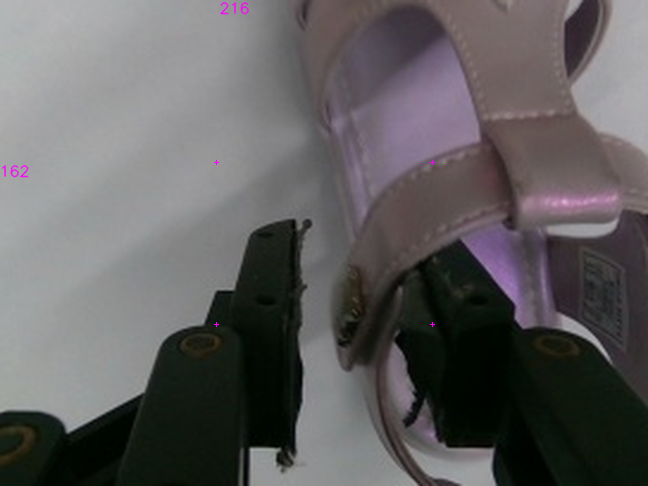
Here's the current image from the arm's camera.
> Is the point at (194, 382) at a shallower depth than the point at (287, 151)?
Yep.
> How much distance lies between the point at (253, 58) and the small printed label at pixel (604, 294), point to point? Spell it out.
Eleven centimetres.
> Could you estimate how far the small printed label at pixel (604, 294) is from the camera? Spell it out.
Eleven centimetres.
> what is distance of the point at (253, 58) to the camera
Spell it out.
Fifteen centimetres.
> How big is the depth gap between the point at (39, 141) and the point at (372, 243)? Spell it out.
Six centimetres.
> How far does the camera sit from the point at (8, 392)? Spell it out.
Sixteen centimetres.
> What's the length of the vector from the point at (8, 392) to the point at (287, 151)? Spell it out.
Twelve centimetres.
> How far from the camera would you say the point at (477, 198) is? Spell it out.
Eight centimetres.
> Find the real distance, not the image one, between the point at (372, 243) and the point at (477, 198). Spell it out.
Two centimetres.
